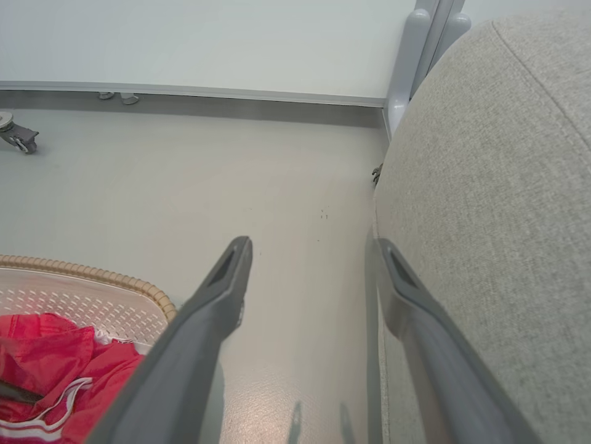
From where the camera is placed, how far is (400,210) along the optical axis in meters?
0.254

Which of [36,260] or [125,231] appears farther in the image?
[125,231]

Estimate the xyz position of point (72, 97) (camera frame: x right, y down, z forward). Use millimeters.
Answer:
(-531, -296, 710)

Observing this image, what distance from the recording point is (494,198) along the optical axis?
149 mm

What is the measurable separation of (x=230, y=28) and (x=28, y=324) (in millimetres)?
512

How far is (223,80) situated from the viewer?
0.587 m

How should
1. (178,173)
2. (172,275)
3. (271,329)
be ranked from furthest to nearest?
(178,173), (172,275), (271,329)

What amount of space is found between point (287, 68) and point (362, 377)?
1.719 ft

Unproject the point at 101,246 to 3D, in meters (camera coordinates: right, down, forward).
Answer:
(-0.301, 0.039, 0.468)

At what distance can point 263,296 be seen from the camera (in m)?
0.422

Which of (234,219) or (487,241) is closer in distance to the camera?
(487,241)

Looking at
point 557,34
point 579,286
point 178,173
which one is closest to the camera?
point 579,286

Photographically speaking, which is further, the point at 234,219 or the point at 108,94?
the point at 108,94

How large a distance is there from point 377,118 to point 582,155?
586 millimetres

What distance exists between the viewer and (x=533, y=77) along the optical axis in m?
0.163

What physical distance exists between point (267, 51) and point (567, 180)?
0.534 meters

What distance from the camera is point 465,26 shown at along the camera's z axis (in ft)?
1.565

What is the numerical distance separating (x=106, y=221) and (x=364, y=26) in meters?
0.536

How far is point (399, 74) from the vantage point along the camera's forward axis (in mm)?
542

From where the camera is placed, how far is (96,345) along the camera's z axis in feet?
1.108

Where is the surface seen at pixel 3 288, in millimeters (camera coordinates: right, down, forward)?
(-300, 68, 303)

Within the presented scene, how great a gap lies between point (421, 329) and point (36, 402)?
0.380 meters

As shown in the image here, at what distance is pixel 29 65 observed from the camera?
22.87 inches
